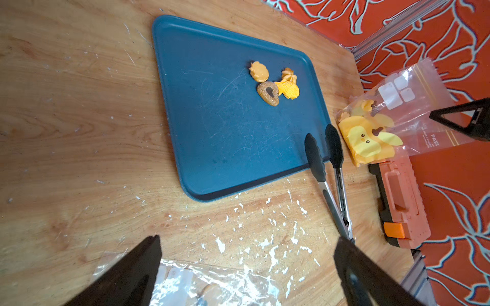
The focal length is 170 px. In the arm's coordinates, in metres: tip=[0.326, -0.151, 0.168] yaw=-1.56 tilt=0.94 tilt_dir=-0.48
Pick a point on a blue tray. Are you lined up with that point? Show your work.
Blue tray: at (239, 138)
Spot straight below the gripper: (183, 225)
Error right in the picture: about 0.074 m
Error up in the picture: about 0.123 m
Picture right, in the arm's axes = (cos(yaw), sin(yaw)) = (cos(-1.56), sin(-1.56)) = (0.011, -1.000)
Picture up, in the arm's axes = (-sin(yaw), cos(yaw)) = (1.000, 0.011)
Move = error right * picture right + error up * picture up = 0.074 * (0.011, -1.000) + 0.123 * (1.000, 0.011) = (0.124, -0.073) m
New position = tip + move = (0.326, -0.151) + (0.124, -0.073) = (0.450, -0.224) m
Length of the move = sqrt(0.124^2 + (-0.073)^2) = 0.144 m
Lined up (within 0.02 m)? 0.144 >= 0.02, so no
